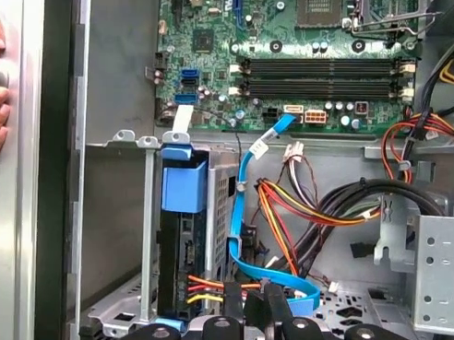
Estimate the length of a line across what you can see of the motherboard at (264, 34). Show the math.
Physical size: about 24.0 cm
Opposite edges: (159, 34), (422, 34)
Apparent size = 422 - 159 = 263 px
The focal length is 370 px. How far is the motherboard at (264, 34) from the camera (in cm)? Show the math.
Depth = focal length * physical size / apparent size = 370 * 24.0 / 263 = 33.8 cm
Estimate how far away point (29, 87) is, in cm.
42.1
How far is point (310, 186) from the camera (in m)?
0.349
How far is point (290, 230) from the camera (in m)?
0.355
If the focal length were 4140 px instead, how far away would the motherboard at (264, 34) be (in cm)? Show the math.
Depth = focal length * physical size / apparent size = 4140 * 24.0 / 263 = 377.8 cm
